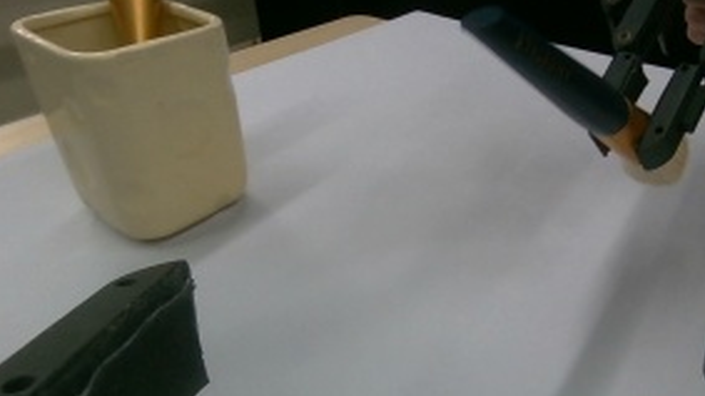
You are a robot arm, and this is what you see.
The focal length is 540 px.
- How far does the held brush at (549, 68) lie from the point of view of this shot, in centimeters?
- From the viewpoint of this photo, the held brush at (549, 68) is 16 centimeters away.
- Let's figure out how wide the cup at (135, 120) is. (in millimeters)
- In reality, the cup at (135, 120) is 102 millimeters wide.
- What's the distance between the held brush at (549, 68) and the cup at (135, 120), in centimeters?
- Between the held brush at (549, 68) and the cup at (135, 120), the distance is 20 centimeters.
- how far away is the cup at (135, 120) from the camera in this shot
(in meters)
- The cup at (135, 120) appears at a camera distance of 0.26 meters.
